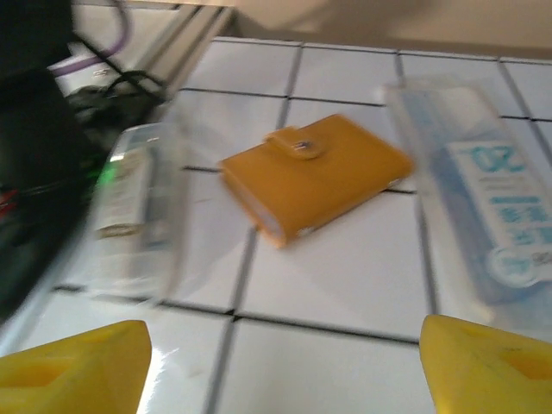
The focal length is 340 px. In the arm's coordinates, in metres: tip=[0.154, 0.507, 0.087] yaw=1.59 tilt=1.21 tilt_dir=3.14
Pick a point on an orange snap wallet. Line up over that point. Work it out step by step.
Orange snap wallet: at (315, 172)
Where the gripper would land: (276, 403)
Gap right in the image ≈ 0.024 m
Gap up in the image ≈ 0.122 m
Image right, in the arm's axes = (cos(yaw), sin(yaw)) = (cos(1.59), sin(1.59)) = (-0.019, 1.000)
Image up, in the arm's axes = (-sin(yaw), cos(yaw)) = (-1.000, -0.019)
Move = gap right · image right + gap up · image up = 0.024 · (-0.019, 1.000) + 0.122 · (-1.000, -0.019) = (-0.122, 0.022) m
Goal = tip + move = (0.154, 0.507) + (-0.122, 0.022) = (0.032, 0.529) m
Length of the move = √((-0.122)² + 0.022²) = 0.124 m
Lined up already (within 0.02 m)? 0.124 ≥ 0.02, so no
